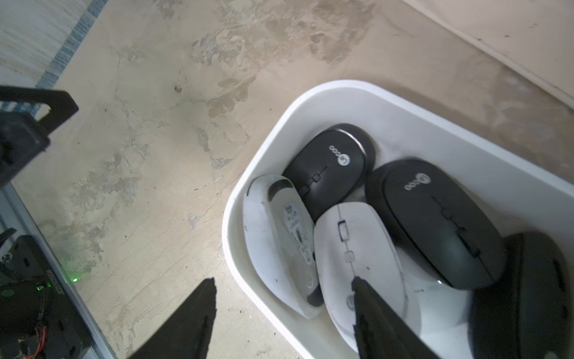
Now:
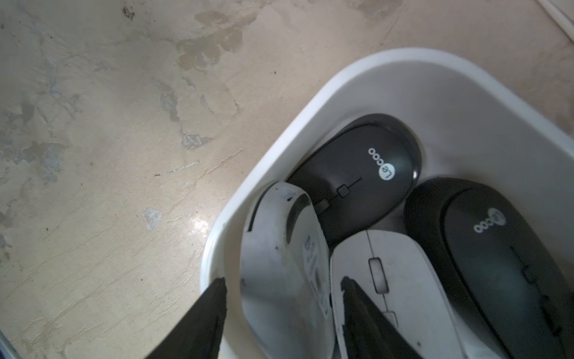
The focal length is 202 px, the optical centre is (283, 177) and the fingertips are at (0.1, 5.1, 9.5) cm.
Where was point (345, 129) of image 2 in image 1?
[315, 136]
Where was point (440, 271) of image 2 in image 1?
[386, 222]
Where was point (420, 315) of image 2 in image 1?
[371, 250]
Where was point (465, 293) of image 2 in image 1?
[401, 232]
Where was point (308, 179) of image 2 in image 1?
[293, 174]
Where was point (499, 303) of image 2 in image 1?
[428, 237]
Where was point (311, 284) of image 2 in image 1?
[291, 234]
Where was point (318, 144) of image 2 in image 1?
[299, 150]
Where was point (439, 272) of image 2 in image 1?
[386, 223]
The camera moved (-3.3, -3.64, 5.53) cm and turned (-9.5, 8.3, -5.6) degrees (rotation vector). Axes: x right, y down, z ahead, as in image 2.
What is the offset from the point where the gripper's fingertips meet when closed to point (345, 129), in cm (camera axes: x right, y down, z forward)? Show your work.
Same point in image 1: (315, 136)
Lens distortion: small
Without the rotation = (315, 136) rotated by (9.5, -8.3, 5.6) degrees = (292, 102)
Parallax in x = 292 - 345 = -53 px
Pixels from centre = 292 - 283 = 9 px
Depth = (focal length * move right - pixels from centre * move ahead) / parallax = (202 * (-3.3) - 9 * 5.53) / (-53) = (-666.6 - 49.77) / (-53) = -716.37 / (-53) = 13.5 cm
Right of the camera ≈ 4.1 cm
Down from the camera ≈ -3.0 cm
From the fingertips = (right, down, depth) - fingertips = (4.1, -3.0, 13.5) - (0.1, 5.1, 9.5) = (4.0, -8.1, 4.0) cm
Between the fingers? no
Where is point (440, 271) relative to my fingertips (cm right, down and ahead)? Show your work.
Same point in image 1: (386, 222)
Lens distortion: small
Without the rotation = (386, 222) rotated by (9.5, -8.3, 5.6) degrees = (347, 194)
Parallax in x = 347 - 440 = -93 px
Pixels from centre = 347 - 283 = 64 px
Depth = (focal length * move right - pixels from centre * move ahead) / parallax = (202 * (-3.3) - 64 * 5.53) / (-93) = (-666.6 - 353.92) / (-93) = -1020.52 / (-93) = 11.0 cm
Right of the camera ≈ 8.6 cm
Down from the camera ≈ 4.8 cm
From the fingertips = (right, down, depth) - fingertips = (8.6, 4.8, 11.0) - (0.1, 5.1, 9.5) = (8.5, -0.3, 1.5) cm
Between the fingers? no
